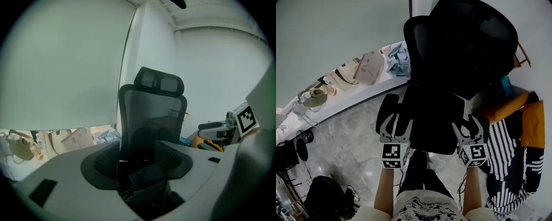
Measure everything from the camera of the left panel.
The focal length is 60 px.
range to pixel column 93, row 100 - 542mm
estimated depth of pixel column 129, row 90 - 438mm
d(pixel column 122, row 105, pixel column 136, row 106) - 94mm
pixel column 122, row 105 camera depth - 418mm
